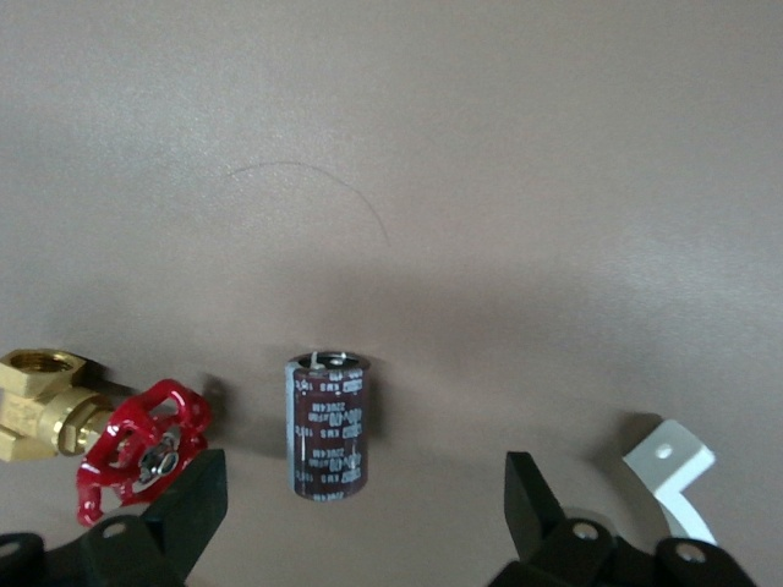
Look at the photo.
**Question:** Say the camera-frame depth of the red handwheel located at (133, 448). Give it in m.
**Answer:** It's 0.146 m away.

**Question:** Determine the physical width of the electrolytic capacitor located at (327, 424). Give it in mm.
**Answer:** Maybe 27 mm.

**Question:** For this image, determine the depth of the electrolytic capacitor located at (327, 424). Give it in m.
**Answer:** Somewhere near 0.160 m.

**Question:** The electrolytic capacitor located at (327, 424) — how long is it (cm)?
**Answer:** Roughly 5.2 cm at its longest.

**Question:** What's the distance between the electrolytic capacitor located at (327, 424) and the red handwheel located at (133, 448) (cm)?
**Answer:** Estimated: 6.0 cm.

